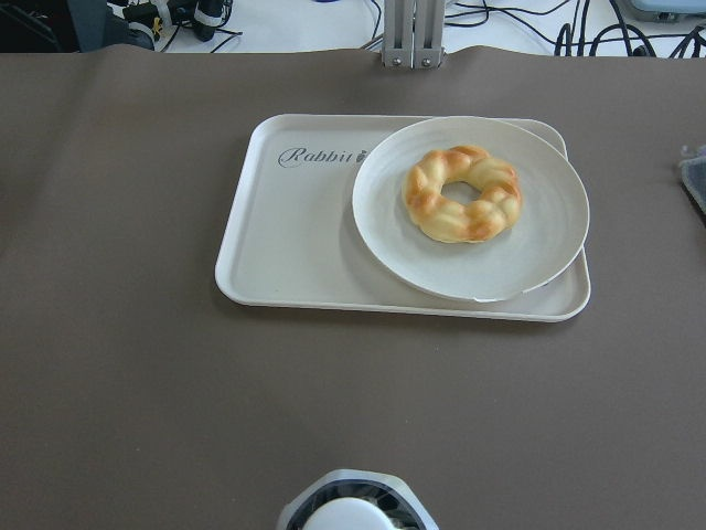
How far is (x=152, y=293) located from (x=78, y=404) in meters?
0.109

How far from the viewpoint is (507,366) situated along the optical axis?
405mm

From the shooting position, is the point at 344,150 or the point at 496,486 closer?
the point at 496,486

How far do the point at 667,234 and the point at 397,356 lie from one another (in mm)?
267

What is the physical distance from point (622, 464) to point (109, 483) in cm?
37.3

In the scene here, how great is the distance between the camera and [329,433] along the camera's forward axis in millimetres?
389

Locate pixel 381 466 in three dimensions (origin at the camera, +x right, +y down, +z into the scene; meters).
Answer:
(0.020, 0.145, 0.374)

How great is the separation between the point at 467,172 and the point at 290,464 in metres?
0.292

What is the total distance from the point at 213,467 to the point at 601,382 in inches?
11.85

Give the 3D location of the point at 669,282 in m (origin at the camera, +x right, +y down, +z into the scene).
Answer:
(0.266, 0.012, 0.432)

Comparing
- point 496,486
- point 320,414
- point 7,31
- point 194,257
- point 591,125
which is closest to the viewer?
point 496,486

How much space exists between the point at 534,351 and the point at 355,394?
14.6 centimetres

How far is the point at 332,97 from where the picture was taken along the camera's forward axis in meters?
0.579

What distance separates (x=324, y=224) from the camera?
488 mm

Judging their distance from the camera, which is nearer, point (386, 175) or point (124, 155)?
point (386, 175)

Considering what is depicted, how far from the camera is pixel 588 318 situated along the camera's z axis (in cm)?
41.9

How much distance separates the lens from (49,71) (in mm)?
640

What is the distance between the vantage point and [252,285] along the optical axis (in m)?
0.456

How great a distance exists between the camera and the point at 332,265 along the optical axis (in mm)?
463

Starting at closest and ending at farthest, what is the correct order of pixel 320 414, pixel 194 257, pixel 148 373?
pixel 320 414 < pixel 148 373 < pixel 194 257

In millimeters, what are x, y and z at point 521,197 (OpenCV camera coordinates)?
(149, -63, 457)

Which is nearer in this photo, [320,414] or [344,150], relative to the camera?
[320,414]

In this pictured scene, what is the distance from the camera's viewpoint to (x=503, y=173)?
466 millimetres
